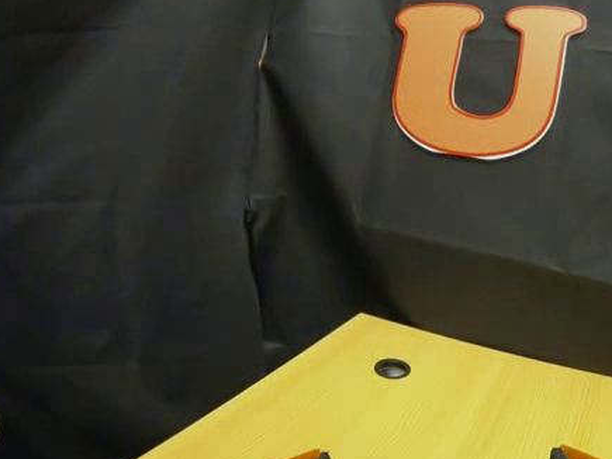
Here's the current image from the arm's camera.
From the camera's point of view, which is nearer: the spot at pixel (417, 425) or the spot at pixel (422, 3)?
Answer:
spot at pixel (417, 425)
From the camera's point of view, which is nearer: the spot at pixel (353, 97) or the spot at pixel (287, 425)?
Answer:
spot at pixel (287, 425)
From the camera's point of view, which is nearer: the spot at pixel (327, 52) or the spot at pixel (324, 428)?
Answer:
spot at pixel (324, 428)
Could you estimate how far the spot at pixel (214, 176) is from the camera? (Unit: m) Leave out the unit.
Answer:
0.827
